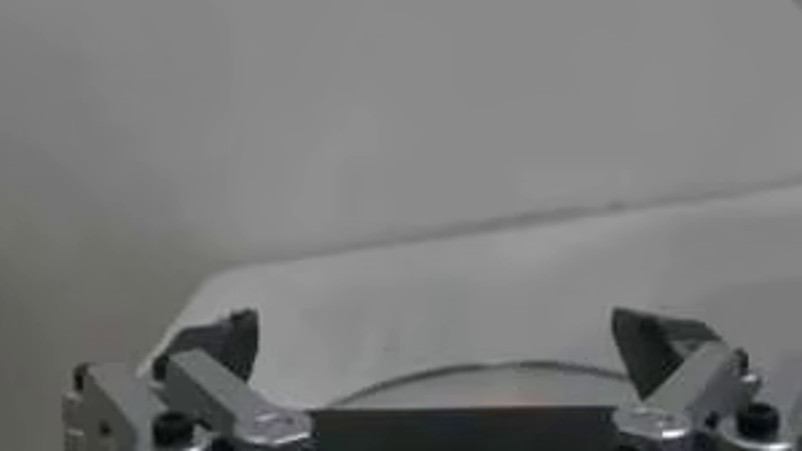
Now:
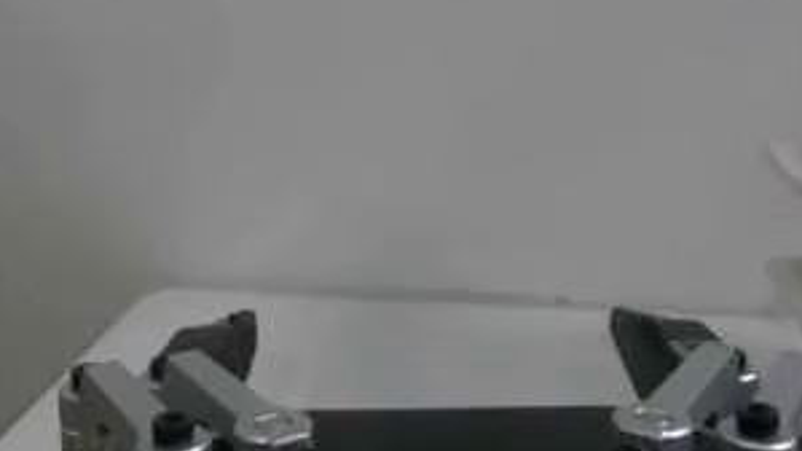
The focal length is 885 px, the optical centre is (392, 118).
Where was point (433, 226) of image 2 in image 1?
[475, 154]
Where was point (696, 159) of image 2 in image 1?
[726, 33]
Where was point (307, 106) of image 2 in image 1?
[326, 59]
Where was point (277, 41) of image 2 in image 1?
[284, 1]
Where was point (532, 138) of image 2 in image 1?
[556, 45]
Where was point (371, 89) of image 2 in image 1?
[386, 30]
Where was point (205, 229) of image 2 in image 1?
[251, 202]
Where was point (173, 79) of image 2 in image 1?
[189, 60]
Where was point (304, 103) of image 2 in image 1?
[323, 57]
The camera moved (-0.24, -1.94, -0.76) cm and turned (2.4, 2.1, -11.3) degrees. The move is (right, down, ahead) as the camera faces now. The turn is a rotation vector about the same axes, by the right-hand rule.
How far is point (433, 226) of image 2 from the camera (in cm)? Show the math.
Match in image 1: (475, 154)
Lens distortion: small
Without the rotation = (475, 154) rotated by (-2.4, -2.1, 11.3) degrees = (430, 203)
Parallax in y = 203 - 226 = -23 px
Pixels from centre = 203 - 118 = 85 px
Depth = (focal length × move down - pixels from centre × move ahead) / parallax = (885 × (-1.94) - 85 × (-0.76)) / (-23) = (-1716.9 - (-64.6)) / (-23) = -1652.3 / (-23) = 71.8 cm
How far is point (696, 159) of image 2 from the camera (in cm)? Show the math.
Match in image 1: (726, 33)
Lens distortion: small
Without the rotation = (726, 33) rotated by (-2.4, -2.1, 11.3) degrees = (695, 134)
Parallax in y = 134 - 159 = -25 px
Pixels from centre = 134 - 118 = 16 px
Depth = (focal length × move down - pixels from centre × move ahead) / parallax = (885 × (-1.94) - 16 × (-0.76)) / (-25) = (-1716.9 - (-12.16)) / (-25) = -1704.74 / (-25) = 68.2 cm
